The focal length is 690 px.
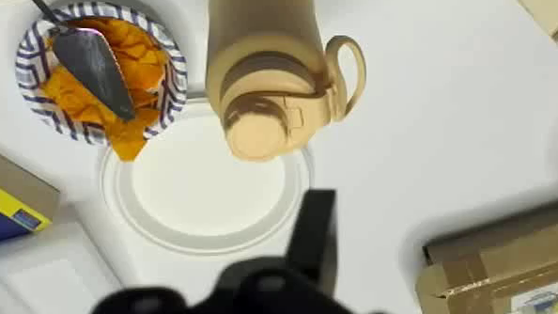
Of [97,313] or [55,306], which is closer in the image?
[97,313]

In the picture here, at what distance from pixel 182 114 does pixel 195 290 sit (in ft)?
0.809

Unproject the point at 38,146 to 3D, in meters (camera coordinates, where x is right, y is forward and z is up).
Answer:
(-0.237, 0.741, 0.012)

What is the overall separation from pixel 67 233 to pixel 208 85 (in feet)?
1.049

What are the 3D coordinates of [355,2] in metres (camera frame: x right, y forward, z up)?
(0.075, 0.670, 0.152)

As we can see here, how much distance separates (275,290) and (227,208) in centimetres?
67.2

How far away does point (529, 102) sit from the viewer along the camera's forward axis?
742mm

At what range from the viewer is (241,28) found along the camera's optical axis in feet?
1.663

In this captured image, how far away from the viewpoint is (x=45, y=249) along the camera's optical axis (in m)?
0.747

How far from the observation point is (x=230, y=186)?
2.519 feet

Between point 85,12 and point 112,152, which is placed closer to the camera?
point 85,12

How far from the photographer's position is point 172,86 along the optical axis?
0.681 m

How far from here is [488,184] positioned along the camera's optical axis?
80.4 cm

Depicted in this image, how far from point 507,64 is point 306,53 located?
0.319 meters

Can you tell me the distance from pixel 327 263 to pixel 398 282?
0.778 m

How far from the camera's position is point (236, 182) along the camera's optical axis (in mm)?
765

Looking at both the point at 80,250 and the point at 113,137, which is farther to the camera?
the point at 80,250

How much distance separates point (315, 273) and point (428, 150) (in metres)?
0.668

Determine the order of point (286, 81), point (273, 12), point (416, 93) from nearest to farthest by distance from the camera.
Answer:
point (286, 81), point (273, 12), point (416, 93)

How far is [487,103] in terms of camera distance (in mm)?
742

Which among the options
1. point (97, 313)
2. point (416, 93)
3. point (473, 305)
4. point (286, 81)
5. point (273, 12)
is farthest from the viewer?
point (473, 305)

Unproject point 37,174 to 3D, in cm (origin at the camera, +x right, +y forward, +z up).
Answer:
(-24.4, 76.0, -1.7)

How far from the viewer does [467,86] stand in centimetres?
72.7
